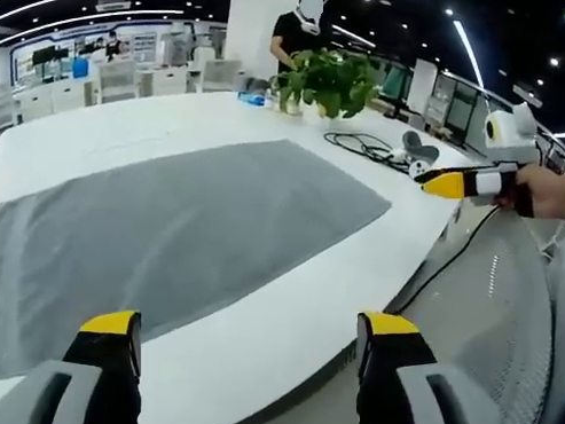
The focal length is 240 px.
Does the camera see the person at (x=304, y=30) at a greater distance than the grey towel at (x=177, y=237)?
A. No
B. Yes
B.
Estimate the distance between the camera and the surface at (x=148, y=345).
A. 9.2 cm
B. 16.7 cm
B.
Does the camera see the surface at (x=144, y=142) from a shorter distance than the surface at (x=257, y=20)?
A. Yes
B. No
A.
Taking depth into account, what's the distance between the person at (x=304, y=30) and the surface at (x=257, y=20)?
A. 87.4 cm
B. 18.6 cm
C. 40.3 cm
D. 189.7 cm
D.
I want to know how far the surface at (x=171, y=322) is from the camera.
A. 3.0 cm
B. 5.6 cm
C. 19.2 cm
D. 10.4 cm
C.
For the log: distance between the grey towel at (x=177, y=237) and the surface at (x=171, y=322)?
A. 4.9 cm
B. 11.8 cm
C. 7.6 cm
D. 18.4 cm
B.
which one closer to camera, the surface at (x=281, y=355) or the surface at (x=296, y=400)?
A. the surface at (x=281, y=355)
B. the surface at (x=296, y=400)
B.
